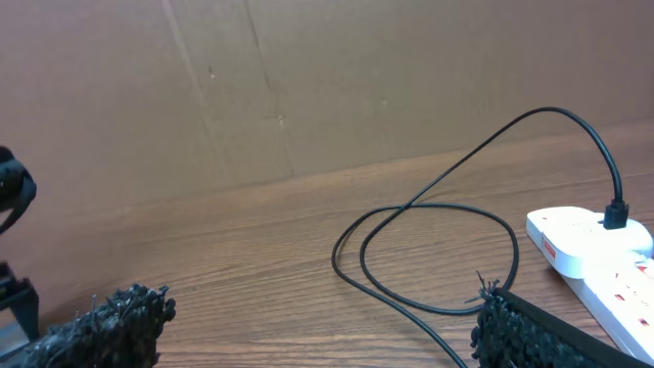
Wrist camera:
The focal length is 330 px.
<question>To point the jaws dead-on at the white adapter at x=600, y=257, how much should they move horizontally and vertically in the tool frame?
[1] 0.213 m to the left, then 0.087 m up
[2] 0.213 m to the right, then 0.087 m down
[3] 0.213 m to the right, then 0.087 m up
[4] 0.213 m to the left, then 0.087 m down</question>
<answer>[2]</answer>
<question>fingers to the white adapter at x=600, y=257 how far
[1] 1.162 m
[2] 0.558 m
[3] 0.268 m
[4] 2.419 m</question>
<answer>[3]</answer>
